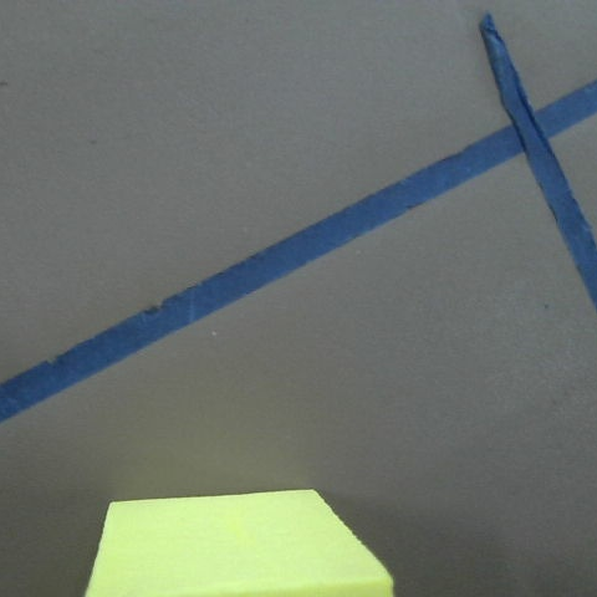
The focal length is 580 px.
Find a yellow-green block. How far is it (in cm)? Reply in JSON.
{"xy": [276, 544], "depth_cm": 13.2}
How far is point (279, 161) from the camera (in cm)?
17.9
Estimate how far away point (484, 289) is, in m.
0.188
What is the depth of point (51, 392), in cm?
16.9
